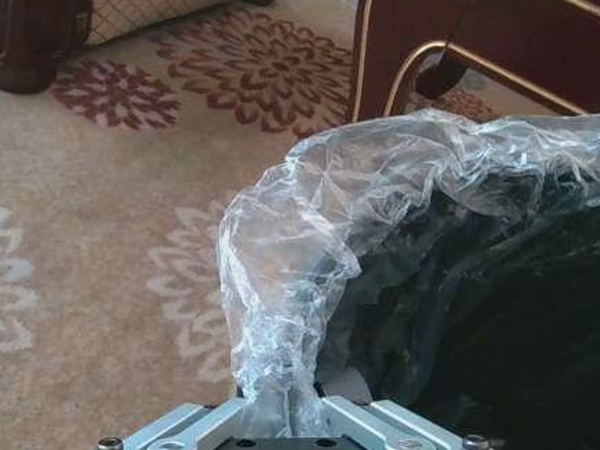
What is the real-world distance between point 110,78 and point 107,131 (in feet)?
0.539

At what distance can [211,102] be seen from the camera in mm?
1009

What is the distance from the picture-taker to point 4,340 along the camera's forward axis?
514mm

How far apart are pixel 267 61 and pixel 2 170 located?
680mm

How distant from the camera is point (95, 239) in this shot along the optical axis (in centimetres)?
65.7

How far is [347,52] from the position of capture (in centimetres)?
142.5

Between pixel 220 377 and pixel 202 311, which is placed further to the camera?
pixel 202 311

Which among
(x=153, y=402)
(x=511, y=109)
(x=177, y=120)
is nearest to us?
(x=153, y=402)

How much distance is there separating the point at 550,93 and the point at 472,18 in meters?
0.118

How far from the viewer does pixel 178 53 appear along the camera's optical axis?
1.101 meters

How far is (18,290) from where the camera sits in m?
0.562

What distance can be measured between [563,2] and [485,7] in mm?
73

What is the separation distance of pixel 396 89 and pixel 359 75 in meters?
0.053

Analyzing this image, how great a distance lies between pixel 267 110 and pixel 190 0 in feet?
0.978

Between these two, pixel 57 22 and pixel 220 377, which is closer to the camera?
pixel 220 377

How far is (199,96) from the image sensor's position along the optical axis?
1.006 meters

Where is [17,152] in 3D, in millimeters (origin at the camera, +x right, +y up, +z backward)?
(-387, 101, -723)

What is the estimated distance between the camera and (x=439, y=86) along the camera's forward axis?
1.383m

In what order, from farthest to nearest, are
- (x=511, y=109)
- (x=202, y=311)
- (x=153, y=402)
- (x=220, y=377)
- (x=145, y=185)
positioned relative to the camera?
(x=511, y=109)
(x=145, y=185)
(x=202, y=311)
(x=220, y=377)
(x=153, y=402)

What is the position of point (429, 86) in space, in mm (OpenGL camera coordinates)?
(310, 331, -1387)

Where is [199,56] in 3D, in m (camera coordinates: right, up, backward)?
(-0.206, 0.342, -1.123)

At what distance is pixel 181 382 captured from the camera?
555mm

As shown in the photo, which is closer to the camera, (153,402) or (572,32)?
(153,402)
